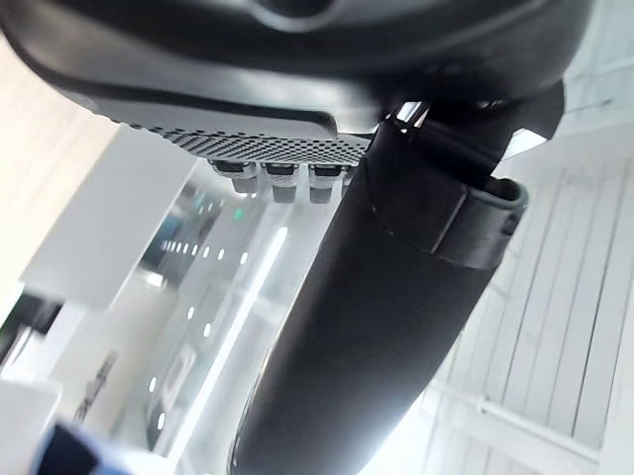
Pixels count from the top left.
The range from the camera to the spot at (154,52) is 4.1 cm.
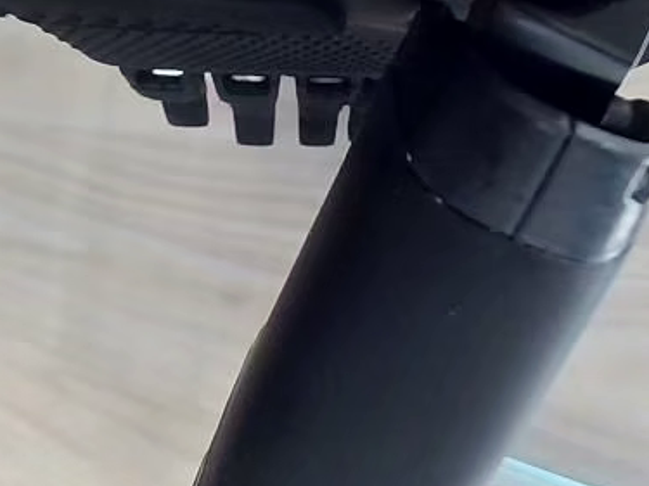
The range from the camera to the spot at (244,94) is 12.6 cm.
